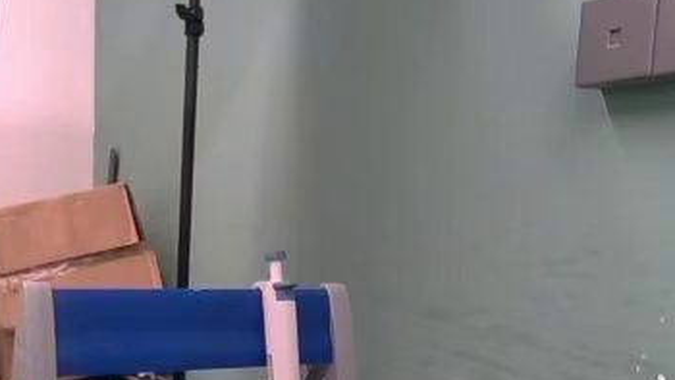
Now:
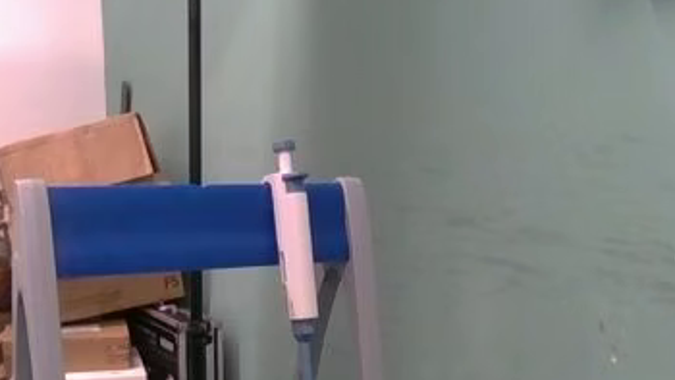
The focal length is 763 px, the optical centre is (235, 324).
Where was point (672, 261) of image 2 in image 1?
[633, 371]
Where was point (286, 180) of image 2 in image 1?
[276, 288]
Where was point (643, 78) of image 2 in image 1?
[607, 200]
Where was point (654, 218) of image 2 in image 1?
[617, 330]
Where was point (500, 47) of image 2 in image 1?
[477, 157]
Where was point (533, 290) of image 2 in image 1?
out of view
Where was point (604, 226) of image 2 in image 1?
[571, 333]
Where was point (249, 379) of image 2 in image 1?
out of view
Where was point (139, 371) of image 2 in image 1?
out of view
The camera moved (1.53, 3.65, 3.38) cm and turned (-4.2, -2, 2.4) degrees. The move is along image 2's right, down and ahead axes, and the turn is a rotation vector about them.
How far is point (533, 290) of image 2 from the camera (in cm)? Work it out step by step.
Same point in image 1: out of view, so can't triangulate
Depth ≈ 90.7 cm
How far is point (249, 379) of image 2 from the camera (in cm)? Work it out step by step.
Same point in image 1: out of view, so can't triangulate
Depth ≈ 171.4 cm
